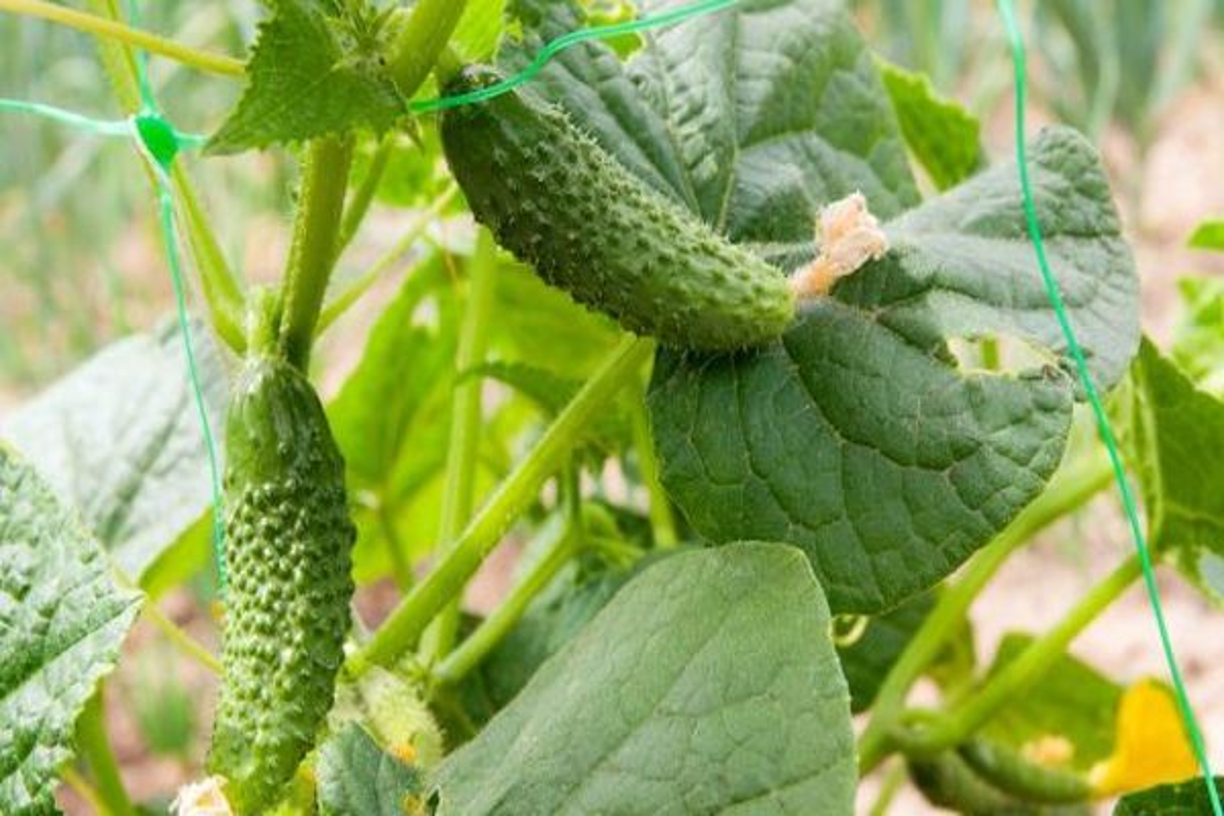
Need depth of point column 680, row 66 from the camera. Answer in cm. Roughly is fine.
The camera is 75 cm from point column 680, row 66.
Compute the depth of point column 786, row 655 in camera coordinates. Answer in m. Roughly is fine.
Roughly 0.64 m from the viewpoint.
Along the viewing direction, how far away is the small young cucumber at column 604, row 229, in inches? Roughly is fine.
Depth: 26 in.
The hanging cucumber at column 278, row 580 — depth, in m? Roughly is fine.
Depth: 0.66 m.
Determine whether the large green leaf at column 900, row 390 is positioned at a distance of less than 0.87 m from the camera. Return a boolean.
True
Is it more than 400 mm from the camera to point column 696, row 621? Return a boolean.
True
